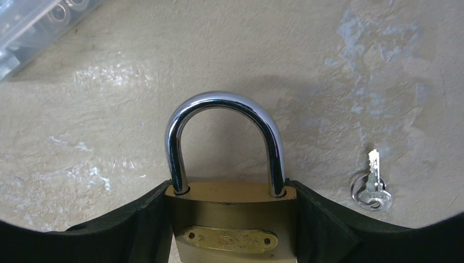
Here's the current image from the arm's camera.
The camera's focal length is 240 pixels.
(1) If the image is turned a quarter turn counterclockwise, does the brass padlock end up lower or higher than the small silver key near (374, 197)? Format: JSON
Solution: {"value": "lower"}
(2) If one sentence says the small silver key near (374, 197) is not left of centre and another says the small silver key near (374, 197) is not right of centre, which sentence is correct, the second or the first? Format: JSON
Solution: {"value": "the first"}
